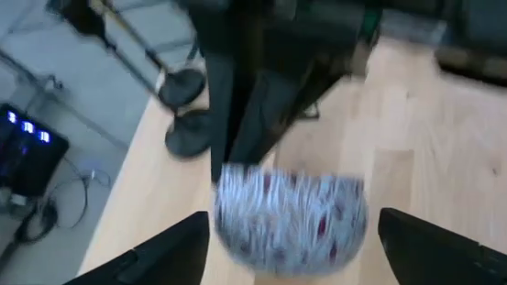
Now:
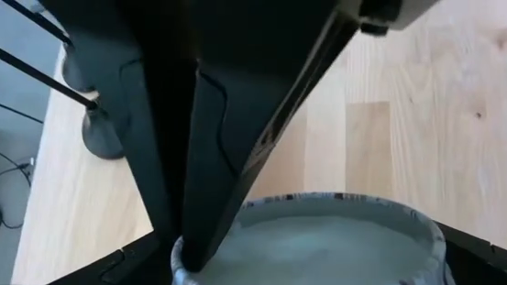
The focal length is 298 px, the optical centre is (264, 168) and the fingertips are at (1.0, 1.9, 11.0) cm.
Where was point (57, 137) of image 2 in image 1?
[145, 140]
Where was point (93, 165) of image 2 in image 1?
[168, 164]
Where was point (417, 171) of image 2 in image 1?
[433, 212]
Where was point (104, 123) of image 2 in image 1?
[184, 131]
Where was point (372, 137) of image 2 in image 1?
[395, 178]
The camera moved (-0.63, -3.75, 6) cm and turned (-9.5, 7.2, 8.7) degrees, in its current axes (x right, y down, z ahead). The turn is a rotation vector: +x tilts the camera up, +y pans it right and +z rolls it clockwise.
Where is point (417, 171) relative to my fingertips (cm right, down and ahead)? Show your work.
In image 1: (433, 212)
Lens distortion: small
Corrected for the turn = (433, 212) rotated by (9.5, -7.2, -8.7) degrees = (387, 140)
Disparity in y = 140 - 171 = -31 px
Pixels from centre = 140 - 168 = -28 px
Depth = (focal length * move down - pixels from centre * move ahead) / disparity = (298 * (-3.75) - (-28) * 6) / (-31) = (-1117.5 - (-168)) / (-31) = -949.5 / (-31) = 30.6 cm
Right of the camera: about 15.8 cm
Down from the camera: about 0.4 cm
Offset = (right, down, depth) - fingertips = (15.8, 0.4, 30.6) - (1.0, 1.9, 11.0) = (14.8, -1.5, 19.6) cm
Is that point where the fingertips would close? no
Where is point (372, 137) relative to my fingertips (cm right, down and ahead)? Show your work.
In image 1: (395, 178)
Lens distortion: small
Corrected for the turn = (395, 178) rotated by (9.5, -7.2, -8.7) degrees = (350, 113)
Disparity in y = 113 - 137 = -24 px
Pixels from centre = 113 - 168 = -55 px
Depth = (focal length * move down - pixels from centre * move ahead) / disparity = (298 * (-3.75) - (-55) * 6) / (-24) = (-1117.5 - (-330)) / (-24) = -787.5 / (-24) = 32.8 cm
Right of the camera = (x - centre x) * depth / focal length = (372 - 264) * 32.8 / 298 = 11.9 cm
Down from the camera = (y - centre y) * depth / focal length = (137 - 168) * 32.8 / 298 = -3.4 cm
Offset = (right, down, depth) - fingertips = (11.9, -3.4, 32.8) - (1.0, 1.9, 11.0) = (10.9, -5.3, 21.8) cm
Is that point where the fingertips would close? no
